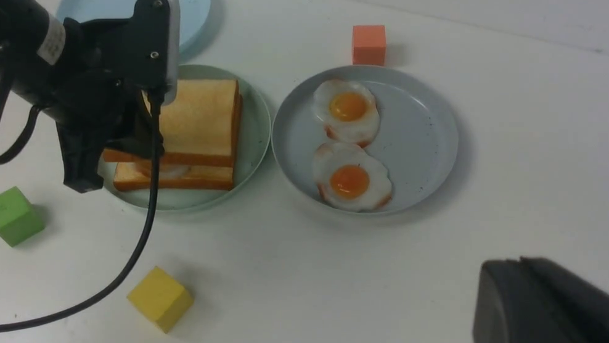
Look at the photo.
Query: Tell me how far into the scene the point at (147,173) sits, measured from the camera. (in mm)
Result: 542
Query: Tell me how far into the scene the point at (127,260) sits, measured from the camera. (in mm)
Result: 518
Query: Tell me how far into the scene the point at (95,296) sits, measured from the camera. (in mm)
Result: 496
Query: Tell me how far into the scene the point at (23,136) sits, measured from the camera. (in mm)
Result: 408
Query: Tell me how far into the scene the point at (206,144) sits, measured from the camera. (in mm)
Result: 534
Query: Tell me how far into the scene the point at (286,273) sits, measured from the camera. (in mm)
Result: 509
